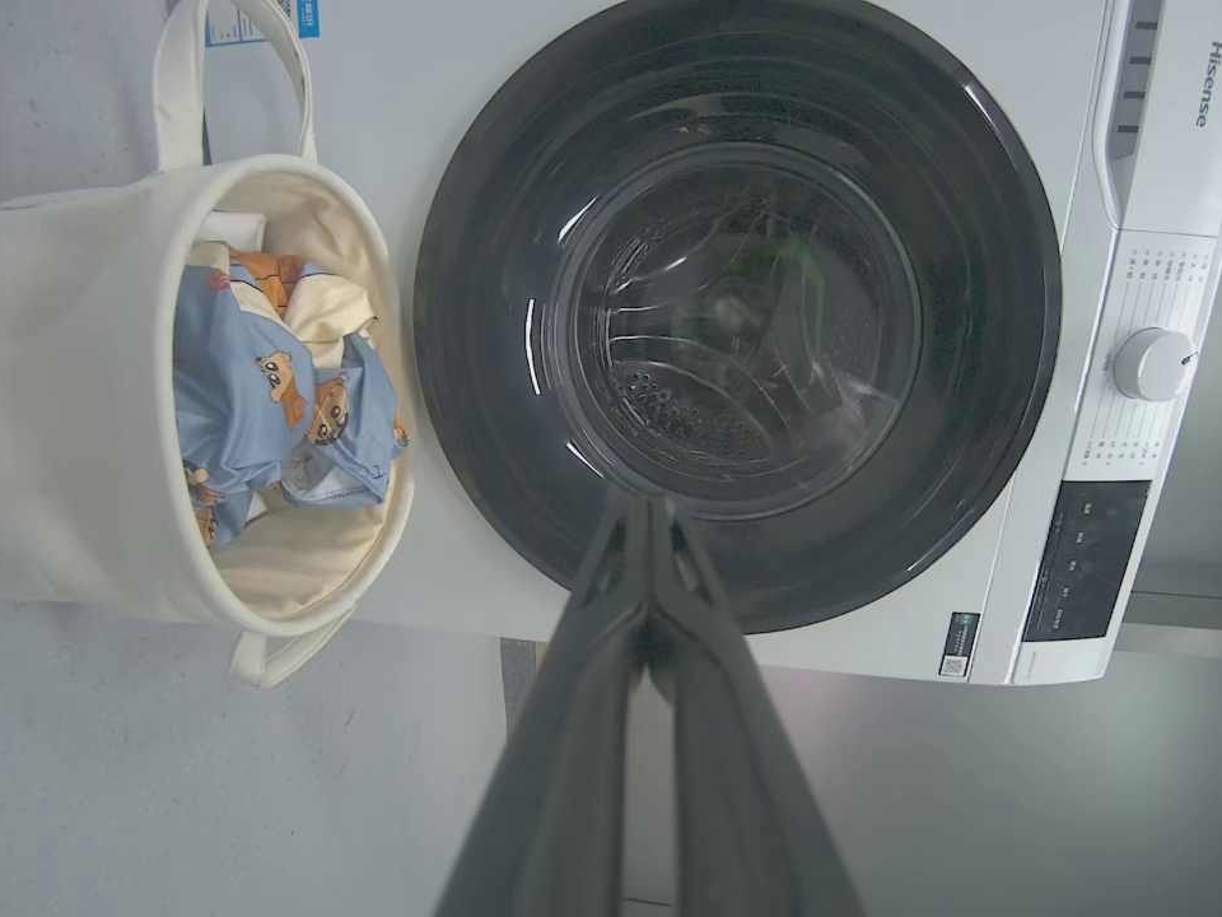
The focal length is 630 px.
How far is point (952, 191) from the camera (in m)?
0.434
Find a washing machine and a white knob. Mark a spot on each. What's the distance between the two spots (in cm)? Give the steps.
Washing machine: pixel (806, 237), depth ≈ 49.0 cm
White knob: pixel (1152, 367), depth ≈ 45.5 cm
Difference in the image plane ≈ 27.2 cm
Depth difference = 49.0 - 45.5 = 3.5 cm
Straight-line distance = √(difference in the image plane² + depth difference²) = √(27.2² + 3.5²) = 27.4 cm
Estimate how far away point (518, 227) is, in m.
0.476
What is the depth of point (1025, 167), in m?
0.409
